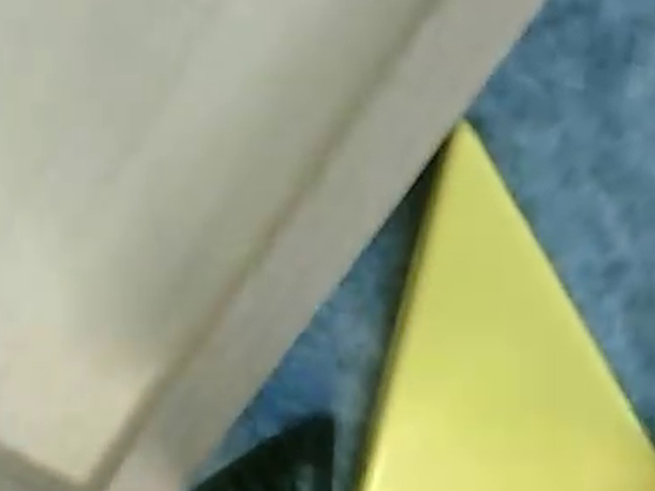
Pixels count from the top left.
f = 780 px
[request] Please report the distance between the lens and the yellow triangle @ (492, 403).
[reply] Roughly 104 millimeters.
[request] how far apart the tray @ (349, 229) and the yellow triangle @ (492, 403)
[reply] Close to 31 millimeters.
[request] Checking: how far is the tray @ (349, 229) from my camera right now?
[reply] Close to 99 millimeters.
